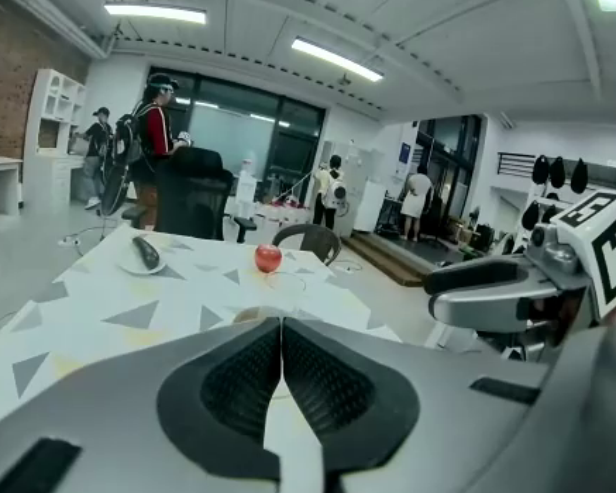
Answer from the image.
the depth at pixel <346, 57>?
About 1.840 m.
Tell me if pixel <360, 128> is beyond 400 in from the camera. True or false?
False.
